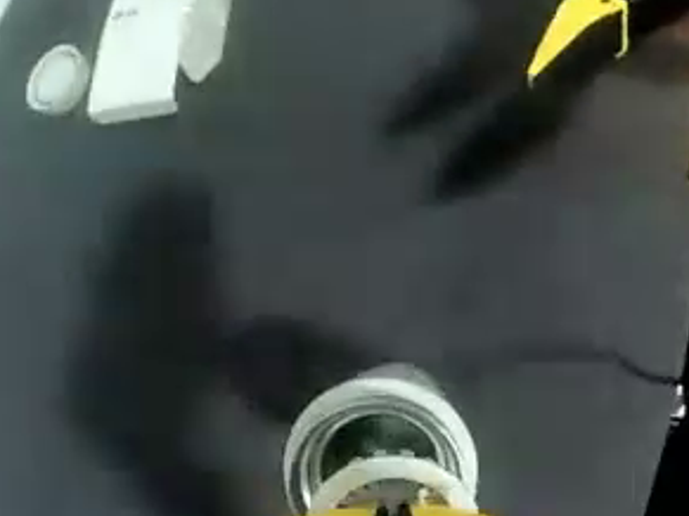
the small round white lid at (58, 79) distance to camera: 36.6 centimetres
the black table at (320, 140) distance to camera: 32.8 centimetres
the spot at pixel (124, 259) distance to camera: 33.6 centimetres
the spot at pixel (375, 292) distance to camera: 30.4 centimetres
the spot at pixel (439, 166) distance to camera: 31.2 centimetres
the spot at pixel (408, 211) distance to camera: 31.0 centimetres
